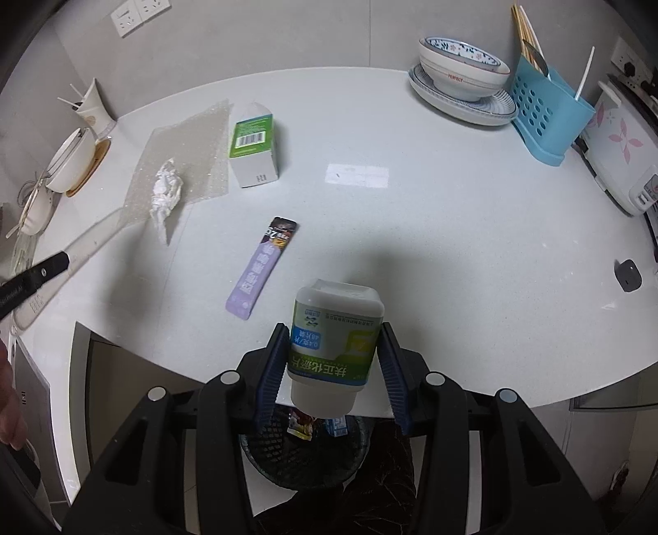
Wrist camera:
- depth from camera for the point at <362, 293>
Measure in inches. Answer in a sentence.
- It's 4.5 inches away.
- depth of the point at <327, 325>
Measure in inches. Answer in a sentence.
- I'd estimate 4.2 inches.
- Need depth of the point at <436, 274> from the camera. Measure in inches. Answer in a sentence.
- It's roughly 8.8 inches from the lens.
